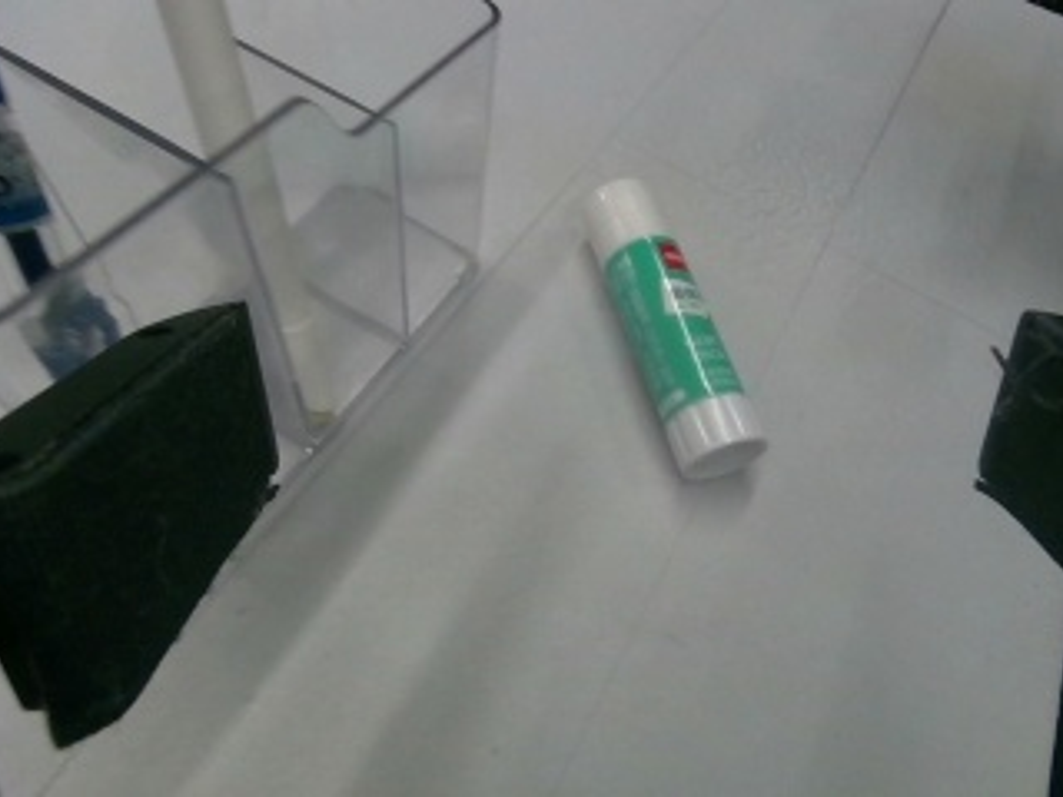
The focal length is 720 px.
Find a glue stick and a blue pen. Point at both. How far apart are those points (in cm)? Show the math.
Glue stick: pixel (715, 440), depth ~ 18.8 cm
Blue pen: pixel (18, 210), depth ~ 12.6 cm
Offset in the image plane ~ 14.2 cm
Depth offset = 18.8 - 12.6 = 6.2 cm
Total distance = sqrt(offset in the image plane**2 + depth offset**2) = sqrt(14.2**2 + 6.2**2) = 15.5 cm
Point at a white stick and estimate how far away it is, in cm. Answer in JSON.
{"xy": [207, 38], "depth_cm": 14.7}
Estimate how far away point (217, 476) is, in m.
0.07
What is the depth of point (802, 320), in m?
0.24
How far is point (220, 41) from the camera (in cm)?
14.8
